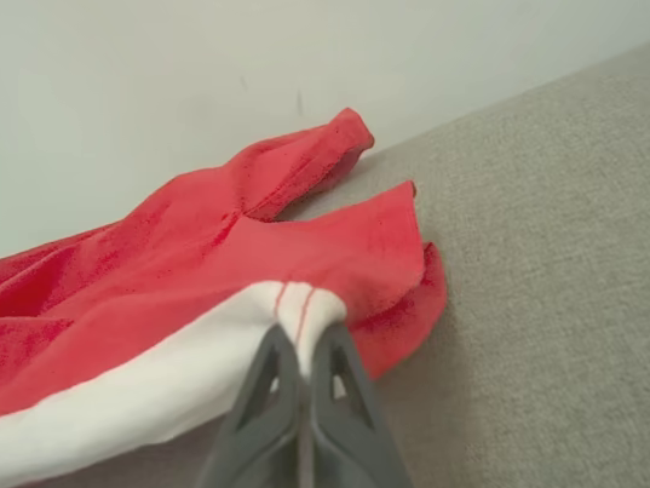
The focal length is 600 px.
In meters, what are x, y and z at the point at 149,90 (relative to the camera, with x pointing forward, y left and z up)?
(0.459, 0.133, 0.117)

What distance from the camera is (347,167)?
299mm

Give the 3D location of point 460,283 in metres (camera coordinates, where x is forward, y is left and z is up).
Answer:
(0.188, -0.043, -0.013)

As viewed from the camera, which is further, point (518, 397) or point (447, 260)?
point (447, 260)

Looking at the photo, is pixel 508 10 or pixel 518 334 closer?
pixel 518 334

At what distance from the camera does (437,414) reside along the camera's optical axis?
0.500 feet

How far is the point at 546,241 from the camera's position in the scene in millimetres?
184

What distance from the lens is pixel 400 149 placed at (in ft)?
0.958

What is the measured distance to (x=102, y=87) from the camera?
46.3cm

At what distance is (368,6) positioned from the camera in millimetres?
408

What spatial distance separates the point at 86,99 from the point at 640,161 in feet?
1.334

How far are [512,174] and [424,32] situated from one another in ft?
0.731

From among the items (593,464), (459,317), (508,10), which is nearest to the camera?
(593,464)

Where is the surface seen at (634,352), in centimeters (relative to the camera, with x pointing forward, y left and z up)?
(13.9, -7.4, -2.6)

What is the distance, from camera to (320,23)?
417mm

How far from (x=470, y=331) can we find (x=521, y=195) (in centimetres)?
6.4

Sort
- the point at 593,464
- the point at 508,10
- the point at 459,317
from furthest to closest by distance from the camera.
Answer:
the point at 508,10
the point at 459,317
the point at 593,464

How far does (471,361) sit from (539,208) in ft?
0.218

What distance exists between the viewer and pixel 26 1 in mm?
432

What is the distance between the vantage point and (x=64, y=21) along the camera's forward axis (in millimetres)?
437

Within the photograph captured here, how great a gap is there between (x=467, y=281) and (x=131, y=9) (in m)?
0.348

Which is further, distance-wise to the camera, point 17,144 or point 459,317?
point 17,144

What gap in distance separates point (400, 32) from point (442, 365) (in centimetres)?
30.8
